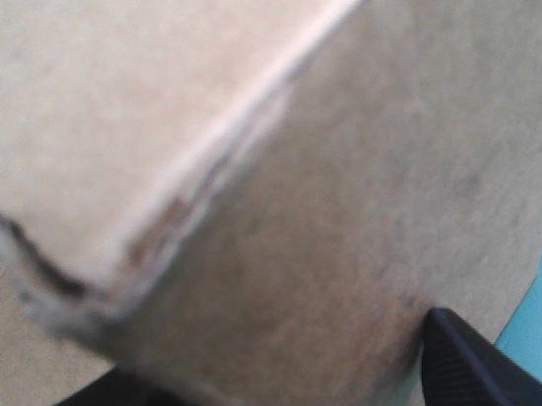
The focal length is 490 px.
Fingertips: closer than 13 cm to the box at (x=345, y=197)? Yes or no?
yes
